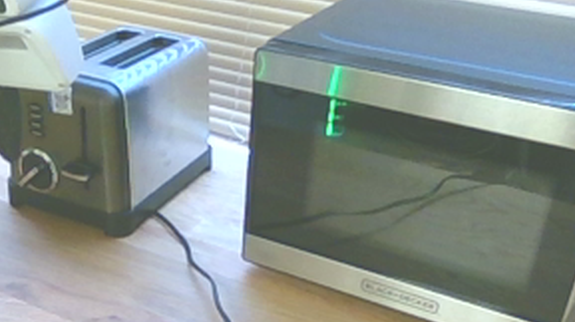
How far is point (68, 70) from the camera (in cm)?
64.6
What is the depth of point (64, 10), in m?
0.64
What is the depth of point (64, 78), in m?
0.65
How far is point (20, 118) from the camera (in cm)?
74.4
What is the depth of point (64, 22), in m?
0.64
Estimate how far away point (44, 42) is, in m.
0.62
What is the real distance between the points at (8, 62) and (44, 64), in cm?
3.5
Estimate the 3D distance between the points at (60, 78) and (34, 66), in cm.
2.4
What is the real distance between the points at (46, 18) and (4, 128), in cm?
14.7
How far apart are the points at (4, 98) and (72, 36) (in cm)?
9.8
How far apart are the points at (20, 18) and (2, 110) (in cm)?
12.4
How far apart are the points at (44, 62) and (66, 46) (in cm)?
2.3
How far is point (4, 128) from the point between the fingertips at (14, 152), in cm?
4.2
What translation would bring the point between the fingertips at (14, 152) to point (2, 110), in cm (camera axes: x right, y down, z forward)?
0.0, -3.3, -5.4
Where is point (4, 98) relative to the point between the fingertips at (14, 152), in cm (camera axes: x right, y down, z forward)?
0.4, -4.2, -6.6
